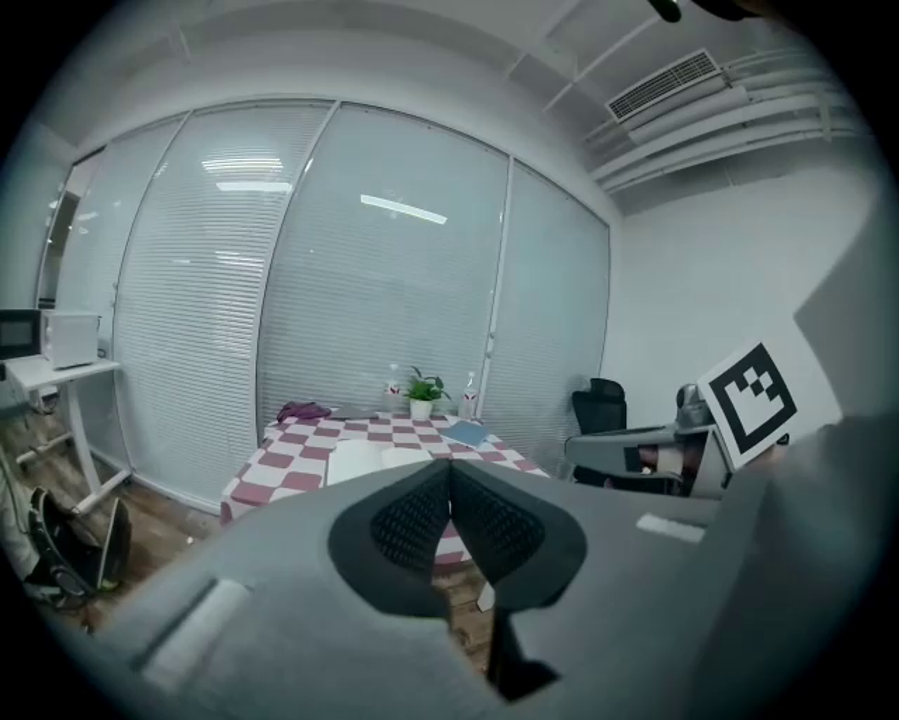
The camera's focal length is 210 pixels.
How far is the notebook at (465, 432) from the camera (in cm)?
83.4
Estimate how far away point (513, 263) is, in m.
1.126
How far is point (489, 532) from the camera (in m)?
0.074
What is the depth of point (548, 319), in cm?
125.0
